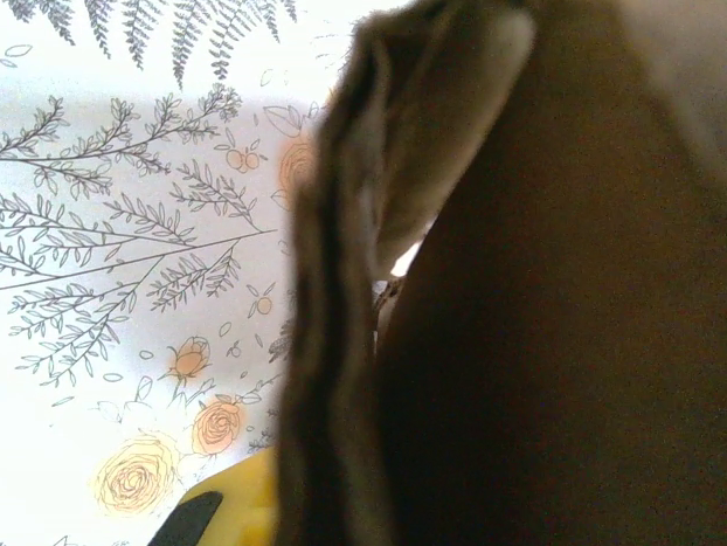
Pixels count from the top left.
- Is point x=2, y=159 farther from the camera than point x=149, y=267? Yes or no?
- no
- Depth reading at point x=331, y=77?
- 27.5 centimeters or so.
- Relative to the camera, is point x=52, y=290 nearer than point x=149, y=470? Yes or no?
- yes
